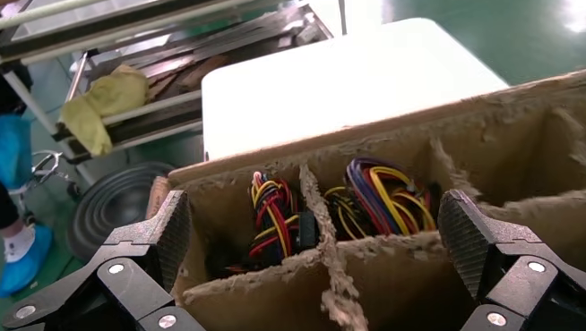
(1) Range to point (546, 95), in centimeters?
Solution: Somewhere near 30 cm.
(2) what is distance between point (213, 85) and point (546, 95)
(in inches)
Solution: I'd say 31 in.
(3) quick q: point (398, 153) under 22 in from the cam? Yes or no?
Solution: yes
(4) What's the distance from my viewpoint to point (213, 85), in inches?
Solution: It's roughly 38 in from the lens.
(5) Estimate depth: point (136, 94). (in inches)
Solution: Somewhere near 57 in.
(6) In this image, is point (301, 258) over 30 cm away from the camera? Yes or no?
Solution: no
